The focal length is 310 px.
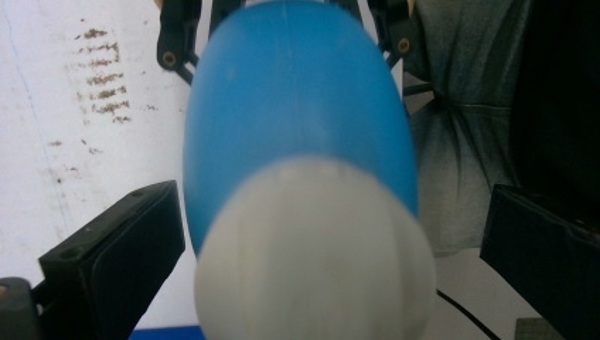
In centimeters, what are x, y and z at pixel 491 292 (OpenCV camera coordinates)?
(67.4, 43.0, 107.3)

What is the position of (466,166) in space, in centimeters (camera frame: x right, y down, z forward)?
(20.5, -0.5, 37.9)

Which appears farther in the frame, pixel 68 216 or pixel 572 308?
pixel 68 216

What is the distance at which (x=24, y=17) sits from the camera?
22.9 cm

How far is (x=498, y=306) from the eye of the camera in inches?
42.74

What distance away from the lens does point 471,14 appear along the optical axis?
1.106ft

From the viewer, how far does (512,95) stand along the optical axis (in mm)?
337

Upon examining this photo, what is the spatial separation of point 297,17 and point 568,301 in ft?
0.31

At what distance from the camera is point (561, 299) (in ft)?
0.27

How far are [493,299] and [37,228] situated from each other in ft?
4.22

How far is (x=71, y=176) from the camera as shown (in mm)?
257

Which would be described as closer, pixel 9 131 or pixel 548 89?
pixel 9 131

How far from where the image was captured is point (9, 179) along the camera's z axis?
256 millimetres

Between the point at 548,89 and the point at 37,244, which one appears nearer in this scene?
the point at 37,244

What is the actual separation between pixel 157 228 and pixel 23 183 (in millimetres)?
251

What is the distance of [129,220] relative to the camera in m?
0.08

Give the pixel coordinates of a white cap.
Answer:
(312, 255)
